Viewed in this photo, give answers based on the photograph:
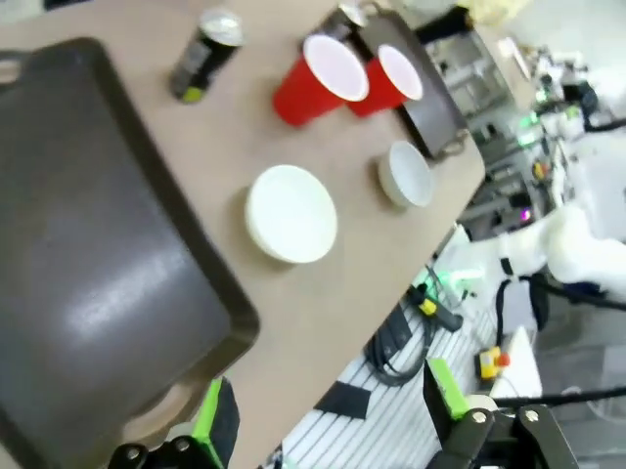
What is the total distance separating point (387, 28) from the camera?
65.8cm

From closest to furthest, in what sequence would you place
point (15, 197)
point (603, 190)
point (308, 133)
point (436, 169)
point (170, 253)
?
1. point (15, 197)
2. point (170, 253)
3. point (308, 133)
4. point (436, 169)
5. point (603, 190)

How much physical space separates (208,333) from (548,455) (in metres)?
0.321

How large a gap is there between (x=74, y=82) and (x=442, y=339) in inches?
36.60

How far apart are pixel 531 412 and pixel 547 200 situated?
2.877m

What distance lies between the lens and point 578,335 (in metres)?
2.677

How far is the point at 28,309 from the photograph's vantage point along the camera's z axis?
234 millimetres

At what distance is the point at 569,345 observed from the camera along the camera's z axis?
8.842 feet

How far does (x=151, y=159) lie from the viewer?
319 millimetres

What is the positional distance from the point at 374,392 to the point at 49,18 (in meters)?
0.819

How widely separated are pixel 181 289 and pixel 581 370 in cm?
362.5

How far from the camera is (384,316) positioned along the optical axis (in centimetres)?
49.2

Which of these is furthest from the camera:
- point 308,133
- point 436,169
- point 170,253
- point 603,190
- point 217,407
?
point 603,190

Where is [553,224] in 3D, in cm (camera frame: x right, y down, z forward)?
(58.9, -4.3, 70.0)

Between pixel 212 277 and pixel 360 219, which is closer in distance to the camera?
pixel 212 277

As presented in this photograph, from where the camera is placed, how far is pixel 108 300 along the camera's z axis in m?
0.285

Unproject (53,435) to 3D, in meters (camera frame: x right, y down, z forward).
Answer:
(-0.221, 0.169, 0.220)

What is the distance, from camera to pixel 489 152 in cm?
215.2

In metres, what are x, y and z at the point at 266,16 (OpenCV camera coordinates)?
(-0.060, -0.352, 0.472)

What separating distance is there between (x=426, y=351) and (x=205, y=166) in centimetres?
68.3

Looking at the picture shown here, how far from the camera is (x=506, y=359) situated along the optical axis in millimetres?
921

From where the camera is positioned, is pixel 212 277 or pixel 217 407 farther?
pixel 212 277

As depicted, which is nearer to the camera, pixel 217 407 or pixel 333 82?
pixel 217 407
